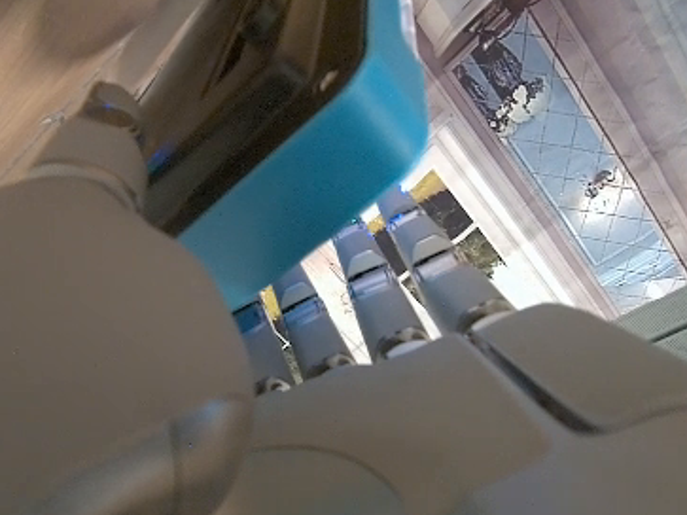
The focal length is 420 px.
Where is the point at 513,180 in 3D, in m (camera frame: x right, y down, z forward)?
(0.291, -0.123, 0.800)

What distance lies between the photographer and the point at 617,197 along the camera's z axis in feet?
2.773

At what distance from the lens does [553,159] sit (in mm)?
795

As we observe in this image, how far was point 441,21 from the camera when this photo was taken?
67.1 cm

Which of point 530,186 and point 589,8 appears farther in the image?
point 530,186

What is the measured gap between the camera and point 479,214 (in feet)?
2.645

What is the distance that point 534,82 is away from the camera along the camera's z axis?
733mm

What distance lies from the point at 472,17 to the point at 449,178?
0.227 metres

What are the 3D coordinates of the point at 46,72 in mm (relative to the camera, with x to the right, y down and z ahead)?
(-237, -135, 304)

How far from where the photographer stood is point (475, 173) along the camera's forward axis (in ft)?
2.541

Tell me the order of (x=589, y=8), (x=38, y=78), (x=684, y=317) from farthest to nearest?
(x=684, y=317)
(x=589, y=8)
(x=38, y=78)

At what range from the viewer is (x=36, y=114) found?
0.368 meters

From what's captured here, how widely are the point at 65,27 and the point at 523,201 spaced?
0.752 metres

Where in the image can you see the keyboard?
(303, 69)

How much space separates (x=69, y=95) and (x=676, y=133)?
925 millimetres

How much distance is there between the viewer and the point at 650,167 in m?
0.826

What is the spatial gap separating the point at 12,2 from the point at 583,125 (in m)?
0.813
